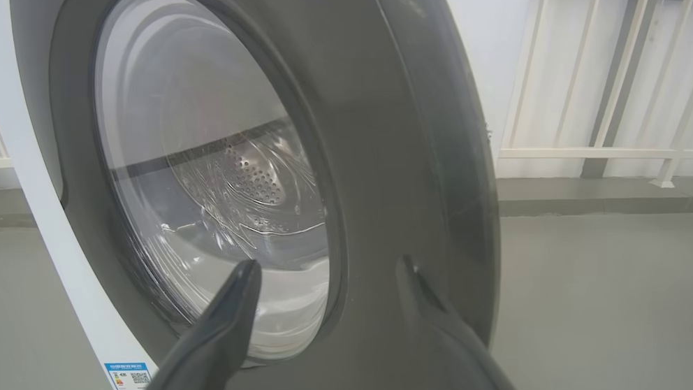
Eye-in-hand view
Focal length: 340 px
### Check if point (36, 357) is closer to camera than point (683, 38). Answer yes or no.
yes

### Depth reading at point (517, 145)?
131.7 cm

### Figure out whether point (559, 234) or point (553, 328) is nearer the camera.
point (553, 328)

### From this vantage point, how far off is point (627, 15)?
116.6 cm

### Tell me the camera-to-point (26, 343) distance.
66.9 cm

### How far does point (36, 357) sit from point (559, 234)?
144.2 cm

